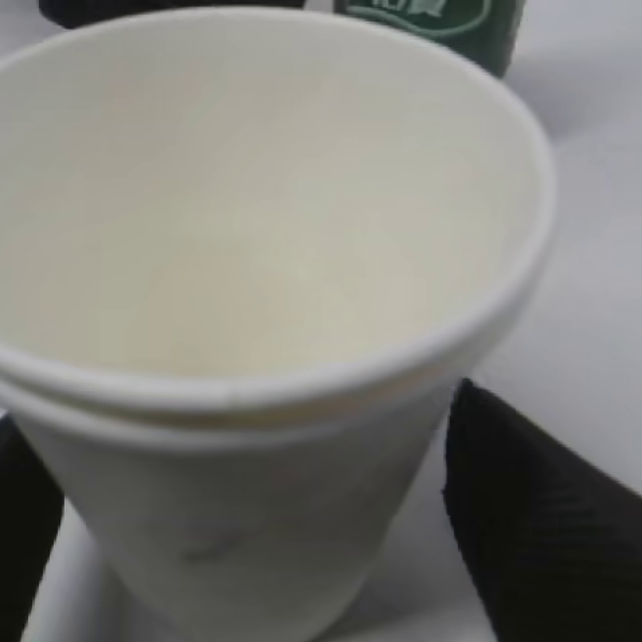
Prompt: Shift needed to aim at the cup at pixel (219, 267), excluding any forward motion?
a: 0.3in left; 1.0in down b: 0.3in left; 1.0in up
Response: b

Prompt: Estimate the distance between the camera and the cup at pixel (219, 267).
a: 5.1in b: 3.2in c: 8.1in d: 2.0in
Response: a

